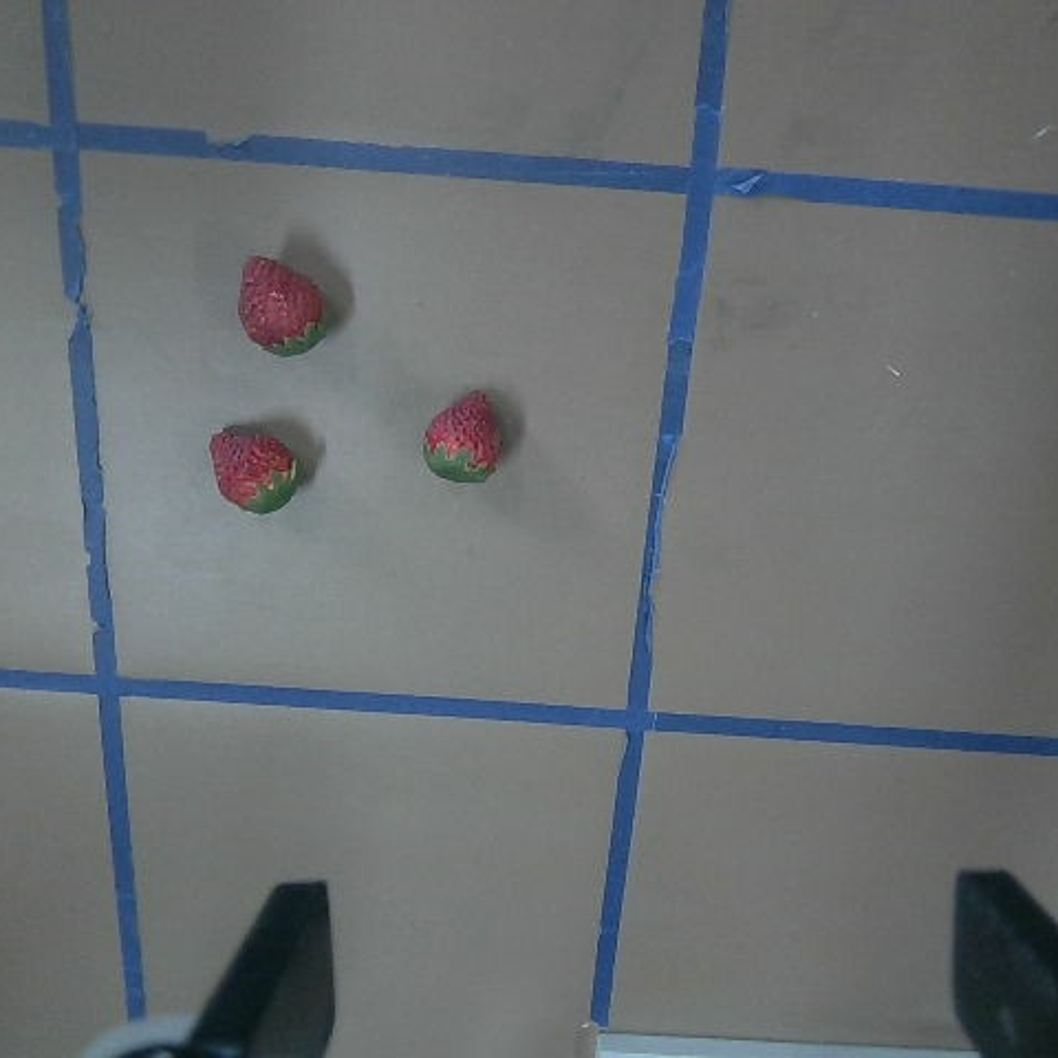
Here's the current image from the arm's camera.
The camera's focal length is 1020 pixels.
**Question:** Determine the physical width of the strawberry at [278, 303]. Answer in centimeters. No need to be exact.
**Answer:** About 3 cm

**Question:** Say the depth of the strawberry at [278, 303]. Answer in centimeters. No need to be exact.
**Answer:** About 38 cm

